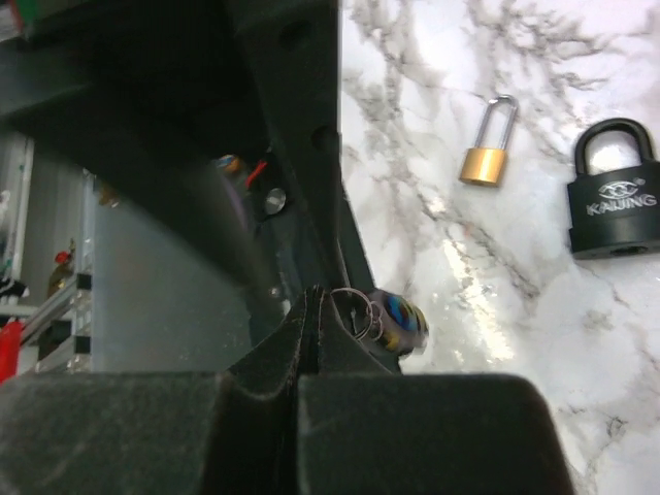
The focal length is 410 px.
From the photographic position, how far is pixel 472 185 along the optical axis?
31.7 cm

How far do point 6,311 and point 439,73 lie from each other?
205.0cm

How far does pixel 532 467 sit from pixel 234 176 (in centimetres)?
50.5

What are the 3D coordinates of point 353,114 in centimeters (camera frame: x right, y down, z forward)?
(2.1, -13.7, 41.3)

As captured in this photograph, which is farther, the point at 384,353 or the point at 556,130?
the point at 556,130

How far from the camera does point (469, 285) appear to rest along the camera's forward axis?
302mm

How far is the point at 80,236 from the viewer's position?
0.805 meters

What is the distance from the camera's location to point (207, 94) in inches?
4.51

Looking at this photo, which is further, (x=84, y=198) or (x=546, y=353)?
(x=84, y=198)

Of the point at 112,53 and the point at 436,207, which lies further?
the point at 436,207

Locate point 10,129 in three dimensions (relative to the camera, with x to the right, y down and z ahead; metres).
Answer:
(-0.063, -0.023, 0.078)

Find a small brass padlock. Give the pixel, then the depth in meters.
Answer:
(485, 165), 0.300 meters

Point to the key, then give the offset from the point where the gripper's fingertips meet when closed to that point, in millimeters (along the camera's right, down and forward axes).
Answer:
[397,320], offset (32, 8, 10)

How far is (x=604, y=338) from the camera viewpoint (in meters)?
0.244

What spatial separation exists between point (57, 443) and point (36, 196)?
2.715 metres

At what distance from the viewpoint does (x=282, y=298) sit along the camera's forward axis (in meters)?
0.418

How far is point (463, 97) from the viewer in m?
0.338

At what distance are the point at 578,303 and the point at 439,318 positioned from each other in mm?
94

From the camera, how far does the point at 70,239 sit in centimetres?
228.8

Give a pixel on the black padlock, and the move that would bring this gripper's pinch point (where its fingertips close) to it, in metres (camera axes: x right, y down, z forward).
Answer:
(614, 196), offset (0.170, -0.051, 0.084)
